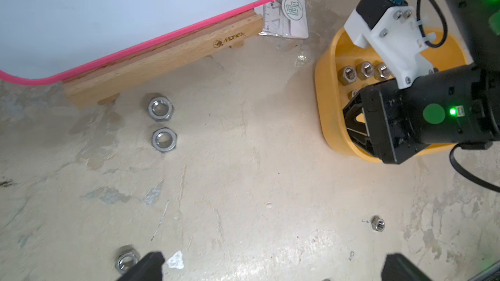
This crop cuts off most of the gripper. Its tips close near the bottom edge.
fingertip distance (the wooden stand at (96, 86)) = 196 mm
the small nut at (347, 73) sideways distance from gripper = 103 mm to the right
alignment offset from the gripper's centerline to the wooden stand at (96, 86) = 148 mm to the left, 36 mm up
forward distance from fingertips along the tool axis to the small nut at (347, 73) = 276 mm
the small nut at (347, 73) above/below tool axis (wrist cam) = 10 mm up
